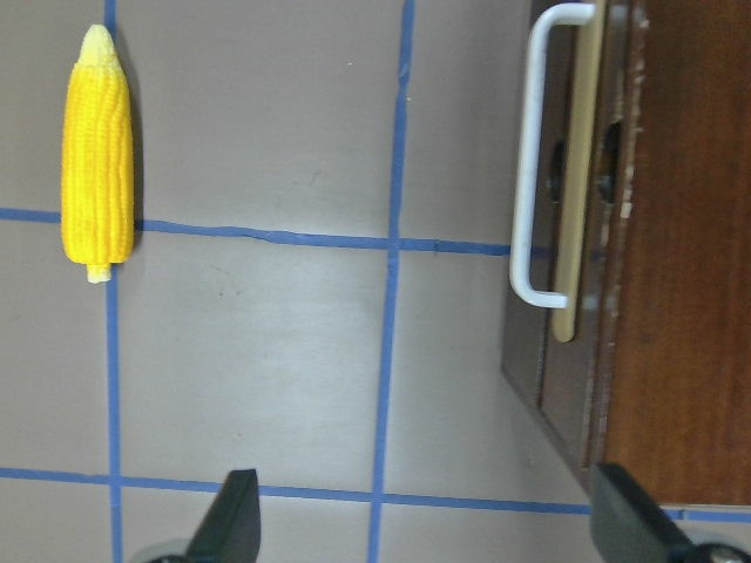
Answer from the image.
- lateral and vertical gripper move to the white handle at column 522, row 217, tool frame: right 6.8 cm; up 7.8 cm
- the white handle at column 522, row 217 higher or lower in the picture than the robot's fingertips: higher
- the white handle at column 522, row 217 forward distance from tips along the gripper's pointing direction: 16.0 cm
